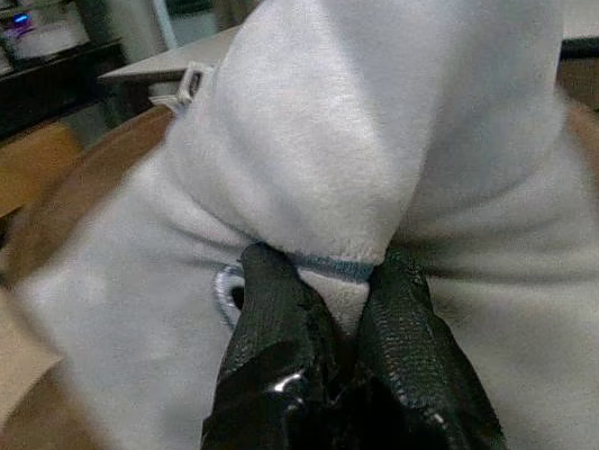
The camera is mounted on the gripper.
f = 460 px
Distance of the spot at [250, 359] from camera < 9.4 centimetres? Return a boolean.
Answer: true
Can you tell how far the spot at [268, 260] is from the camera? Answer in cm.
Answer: 7.8
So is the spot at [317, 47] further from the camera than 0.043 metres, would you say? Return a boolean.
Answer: true
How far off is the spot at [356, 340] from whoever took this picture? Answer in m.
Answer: 0.072
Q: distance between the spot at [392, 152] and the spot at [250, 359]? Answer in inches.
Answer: 1.5
